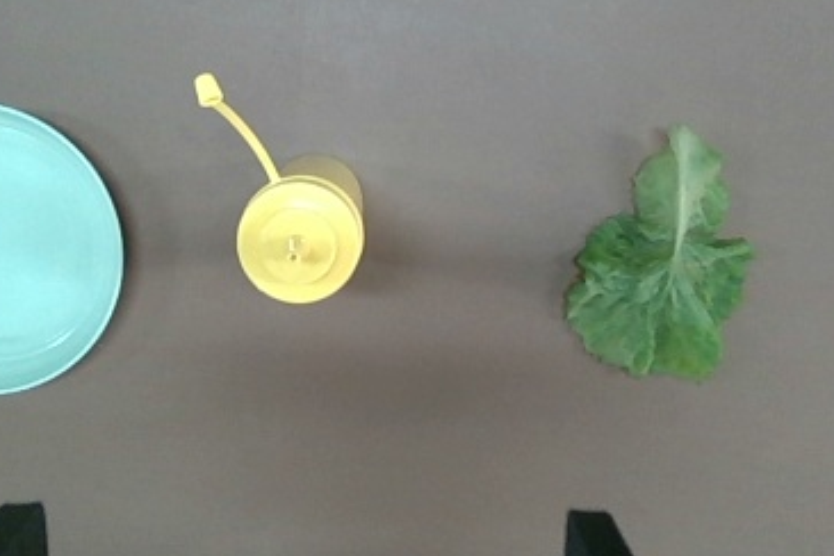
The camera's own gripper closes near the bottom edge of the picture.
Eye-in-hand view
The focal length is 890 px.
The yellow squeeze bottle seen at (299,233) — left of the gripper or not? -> yes
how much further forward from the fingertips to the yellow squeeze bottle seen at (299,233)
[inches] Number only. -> 10.7
